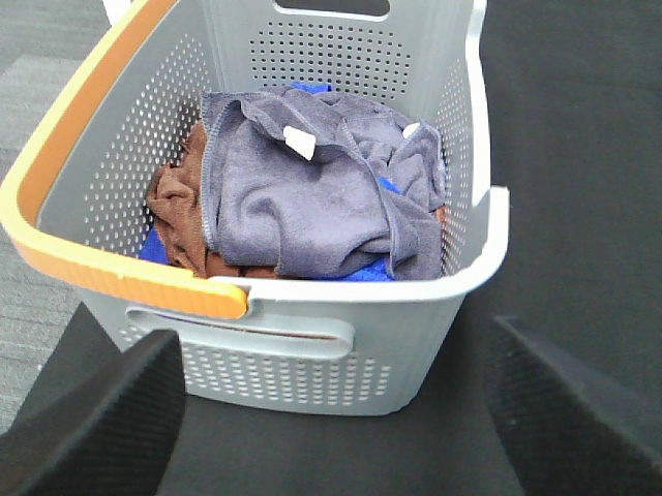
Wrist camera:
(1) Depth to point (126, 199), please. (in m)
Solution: 0.39 m
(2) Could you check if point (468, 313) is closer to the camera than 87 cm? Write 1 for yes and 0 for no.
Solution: 1
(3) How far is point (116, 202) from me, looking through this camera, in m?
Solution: 0.38 m
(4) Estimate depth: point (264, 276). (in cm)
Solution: 39 cm
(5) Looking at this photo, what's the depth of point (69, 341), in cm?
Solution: 42 cm
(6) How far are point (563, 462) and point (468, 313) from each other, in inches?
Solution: 14 in
